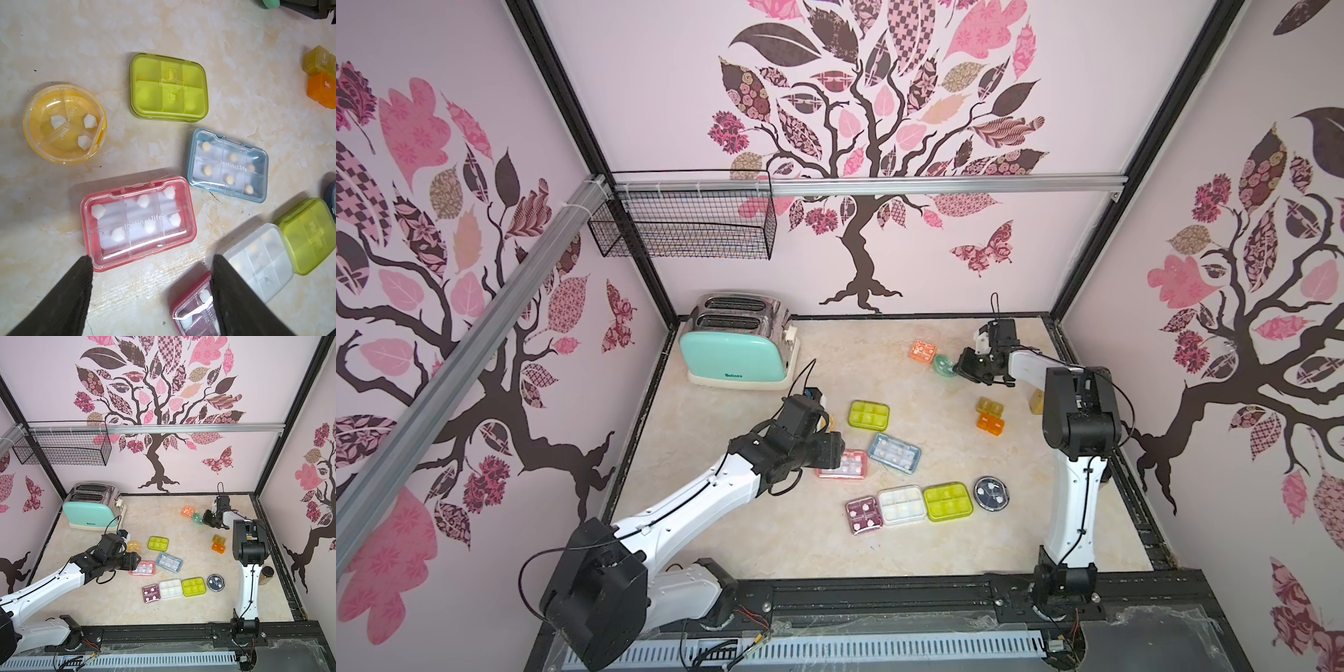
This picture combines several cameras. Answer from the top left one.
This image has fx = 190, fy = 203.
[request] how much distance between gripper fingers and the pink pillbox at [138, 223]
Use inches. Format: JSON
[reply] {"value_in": 3.6}
